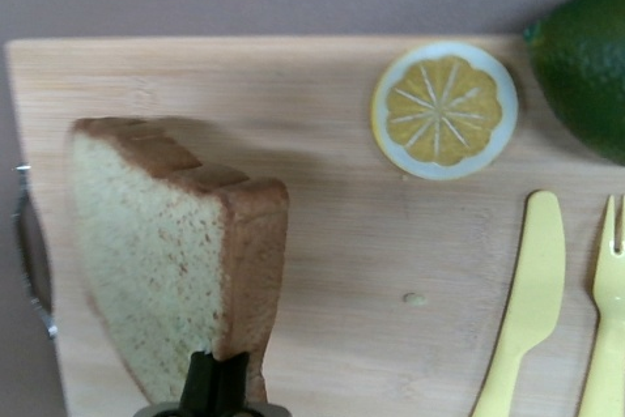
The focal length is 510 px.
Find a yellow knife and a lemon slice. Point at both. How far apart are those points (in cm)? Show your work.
Yellow knife: pixel (534, 303), depth: about 23.1 cm
Lemon slice: pixel (443, 107), depth: about 20.9 cm
Difference across the image: about 10.0 cm
Depth difference = 23.1 - 20.9 = 2.2 cm
Straight-line distance = sqrt(difference across the image^2 + depth difference^2) = sqrt(10.0^2 + 2.2^2) = 10.2 cm
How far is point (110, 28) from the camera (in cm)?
24.4
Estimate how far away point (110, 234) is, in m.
0.190
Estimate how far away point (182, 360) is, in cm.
17.5
